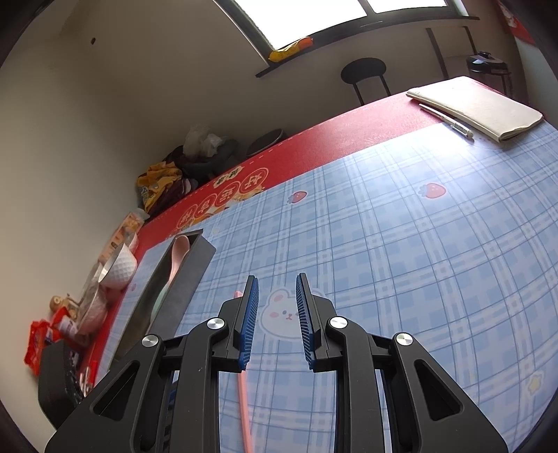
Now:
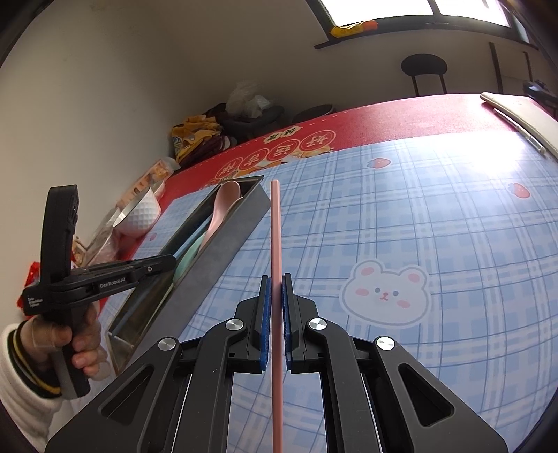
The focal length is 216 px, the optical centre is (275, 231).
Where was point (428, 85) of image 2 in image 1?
[370, 89]
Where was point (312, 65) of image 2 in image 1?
[256, 95]
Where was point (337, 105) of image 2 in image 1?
[286, 128]
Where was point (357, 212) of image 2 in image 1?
[276, 248]
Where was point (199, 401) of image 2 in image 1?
on the gripper
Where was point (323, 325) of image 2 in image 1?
on the gripper
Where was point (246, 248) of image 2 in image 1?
[199, 290]
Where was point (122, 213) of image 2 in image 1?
[104, 268]
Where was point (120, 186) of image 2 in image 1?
[98, 241]
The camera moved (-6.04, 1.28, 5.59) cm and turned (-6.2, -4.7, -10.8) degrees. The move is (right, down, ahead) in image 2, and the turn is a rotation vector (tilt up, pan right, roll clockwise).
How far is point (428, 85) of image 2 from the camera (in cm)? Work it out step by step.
In image 1: (370, 89)
Lens distortion: too large to triangulate
Estimated depth ≈ 67.1 cm
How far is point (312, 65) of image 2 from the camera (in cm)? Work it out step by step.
In image 1: (256, 95)
Lens distortion: too large to triangulate
Estimated depth ≈ 86.2 cm
